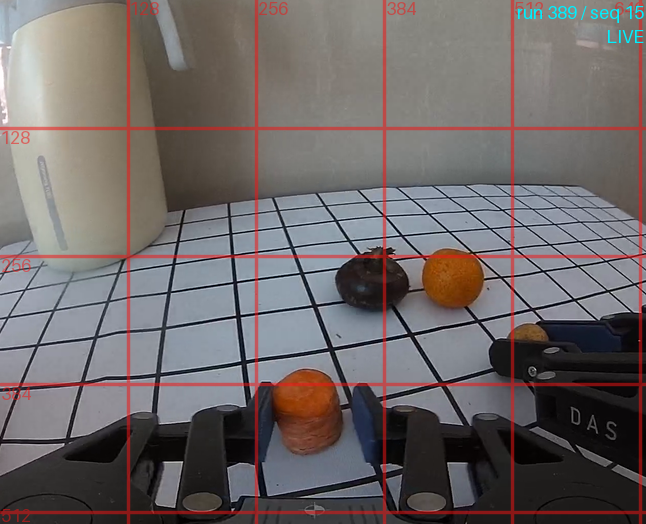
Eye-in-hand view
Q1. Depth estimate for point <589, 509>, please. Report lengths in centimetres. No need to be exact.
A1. 5 centimetres.

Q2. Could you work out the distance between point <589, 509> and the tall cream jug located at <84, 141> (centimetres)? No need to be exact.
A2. 33 centimetres.

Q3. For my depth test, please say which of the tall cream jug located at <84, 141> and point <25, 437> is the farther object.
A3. The tall cream jug located at <84, 141>.

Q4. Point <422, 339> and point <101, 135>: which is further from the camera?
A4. Point <101, 135>.

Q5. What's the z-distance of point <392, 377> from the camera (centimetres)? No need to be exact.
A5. 19 centimetres.

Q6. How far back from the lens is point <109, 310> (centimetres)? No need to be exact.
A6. 23 centimetres.

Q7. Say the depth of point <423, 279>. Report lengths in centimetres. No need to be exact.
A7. 23 centimetres.

